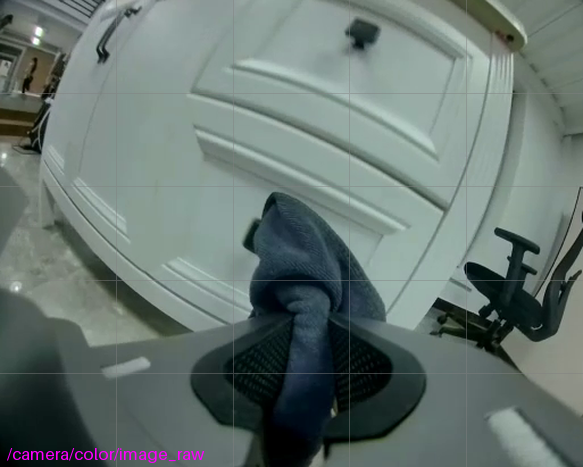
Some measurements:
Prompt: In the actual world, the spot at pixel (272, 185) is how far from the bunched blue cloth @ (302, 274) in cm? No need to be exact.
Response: roughly 8 cm

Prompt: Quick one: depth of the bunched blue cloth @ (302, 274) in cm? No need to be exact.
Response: roughly 10 cm

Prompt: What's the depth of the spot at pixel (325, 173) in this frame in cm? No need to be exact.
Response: roughly 14 cm

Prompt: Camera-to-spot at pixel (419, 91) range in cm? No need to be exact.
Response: roughly 11 cm

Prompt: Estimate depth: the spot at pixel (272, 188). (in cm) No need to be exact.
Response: roughly 15 cm

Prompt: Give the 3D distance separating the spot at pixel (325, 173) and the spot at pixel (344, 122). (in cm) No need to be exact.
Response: roughly 5 cm

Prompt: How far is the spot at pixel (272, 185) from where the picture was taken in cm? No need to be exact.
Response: roughly 15 cm

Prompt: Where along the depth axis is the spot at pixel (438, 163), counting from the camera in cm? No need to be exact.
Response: roughly 12 cm

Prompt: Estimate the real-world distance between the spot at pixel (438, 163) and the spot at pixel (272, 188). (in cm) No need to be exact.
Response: roughly 16 cm

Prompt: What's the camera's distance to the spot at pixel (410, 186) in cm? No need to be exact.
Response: roughly 13 cm

